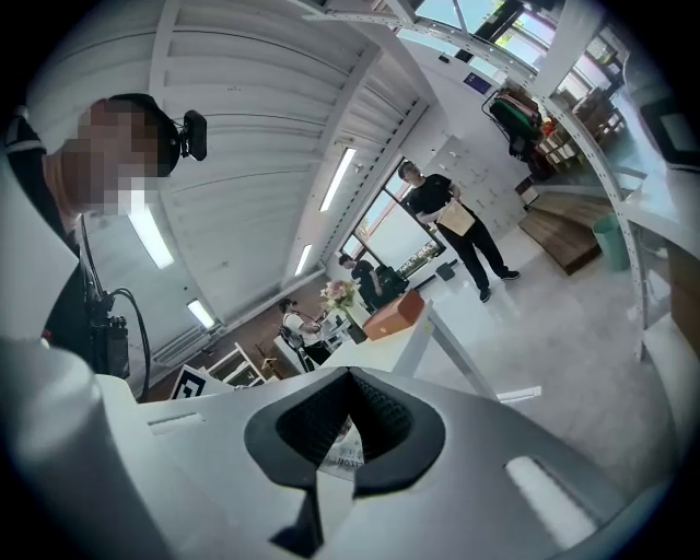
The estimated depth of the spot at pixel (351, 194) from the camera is 383 cm.
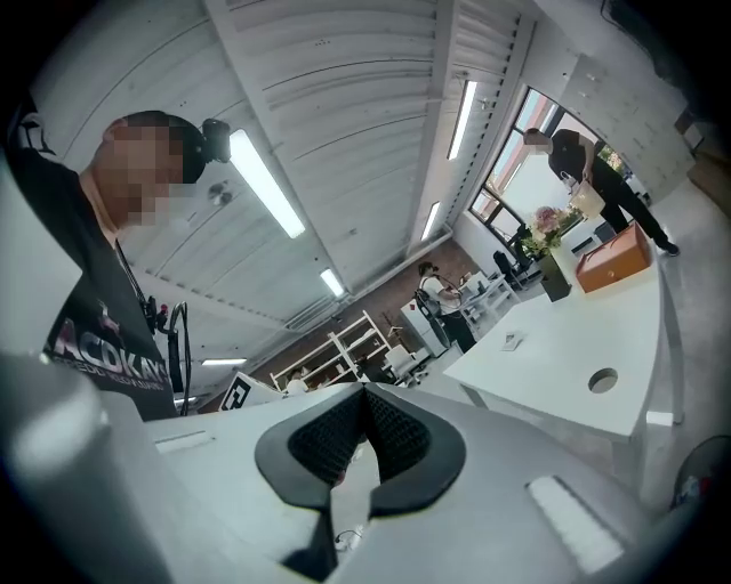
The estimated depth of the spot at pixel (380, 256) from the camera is 431 cm.
